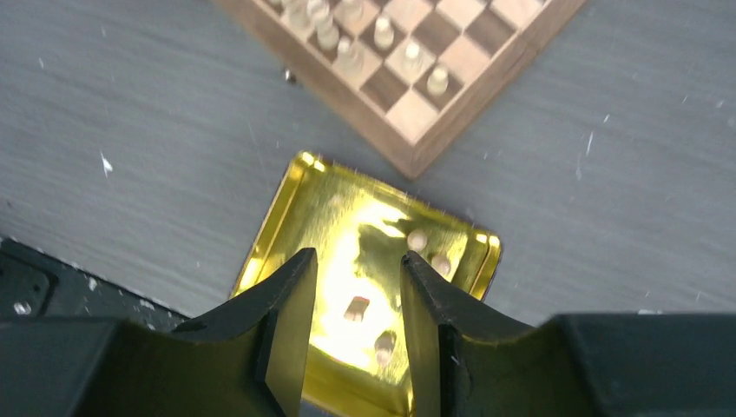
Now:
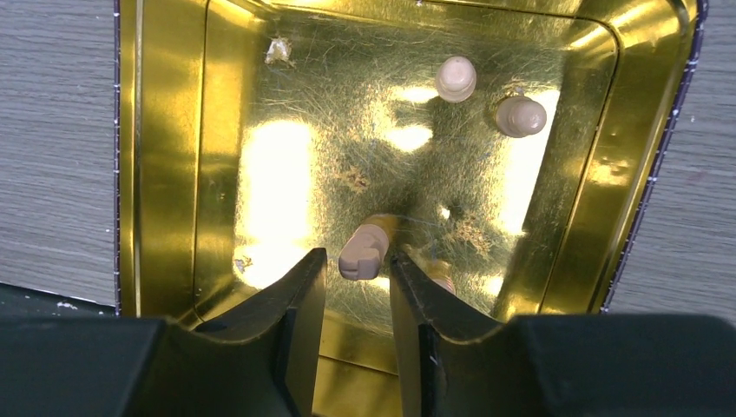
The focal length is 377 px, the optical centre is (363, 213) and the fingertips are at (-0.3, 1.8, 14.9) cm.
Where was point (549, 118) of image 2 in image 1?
[453, 269]
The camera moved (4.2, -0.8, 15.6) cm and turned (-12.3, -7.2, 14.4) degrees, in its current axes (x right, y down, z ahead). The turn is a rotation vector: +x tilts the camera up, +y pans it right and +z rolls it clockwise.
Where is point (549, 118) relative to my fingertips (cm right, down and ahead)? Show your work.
Same point in image 1: (453, 269)
Lens distortion: too large to triangulate
Depth by eye ≈ 15.0 cm
Right of the camera = (x - centre x) * depth / focal length = (549 - 363) * 15.0 / 377 = 7.4 cm
Down from the camera = (y - centre y) * depth / focal length = (118 - 213) * 15.0 / 377 = -3.8 cm
Offset = (right, down, depth) - fingertips = (7.4, -3.8, 15.0) - (-0.3, 1.8, 14.9) = (7.7, -5.6, 0.1) cm
Between the fingers? no
